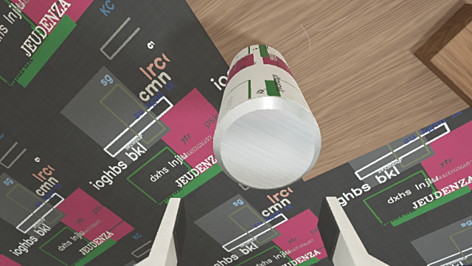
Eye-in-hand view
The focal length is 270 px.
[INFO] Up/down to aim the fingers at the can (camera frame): up
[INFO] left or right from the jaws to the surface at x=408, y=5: right
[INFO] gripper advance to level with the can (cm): 0.7
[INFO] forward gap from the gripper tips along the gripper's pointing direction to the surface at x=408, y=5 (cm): 13.5
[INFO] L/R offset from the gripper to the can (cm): 0.5 right
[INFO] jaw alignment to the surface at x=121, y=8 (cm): 10.4 left and 8.4 up
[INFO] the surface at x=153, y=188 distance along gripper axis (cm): 14.5
